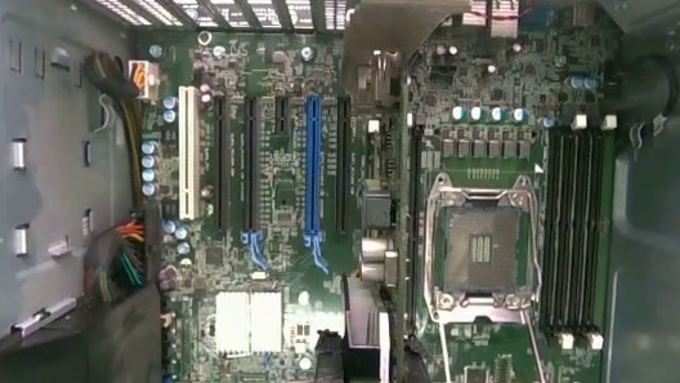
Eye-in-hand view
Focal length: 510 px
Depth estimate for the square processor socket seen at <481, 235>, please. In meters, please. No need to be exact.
I'd estimate 0.35 meters.
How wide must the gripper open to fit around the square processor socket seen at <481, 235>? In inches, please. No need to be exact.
My estimate is 2 inches.
